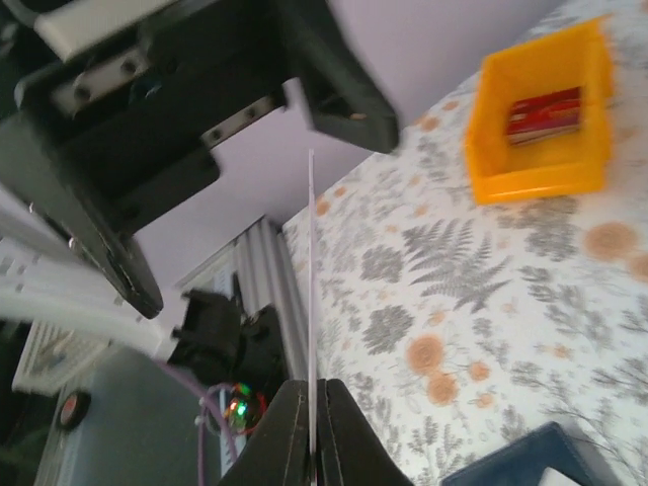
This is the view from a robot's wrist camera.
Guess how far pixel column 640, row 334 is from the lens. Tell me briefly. Looks like 33.7 centimetres.
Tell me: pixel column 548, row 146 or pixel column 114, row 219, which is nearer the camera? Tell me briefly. Should be pixel column 114, row 219.
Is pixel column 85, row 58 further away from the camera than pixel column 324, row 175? Nope
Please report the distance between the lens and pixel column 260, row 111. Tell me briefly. It's roughly 20.5 centimetres from the lens.
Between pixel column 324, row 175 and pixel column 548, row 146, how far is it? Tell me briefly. roughly 35.3 centimetres
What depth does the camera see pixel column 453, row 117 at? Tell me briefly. Close to 61.7 centimetres.
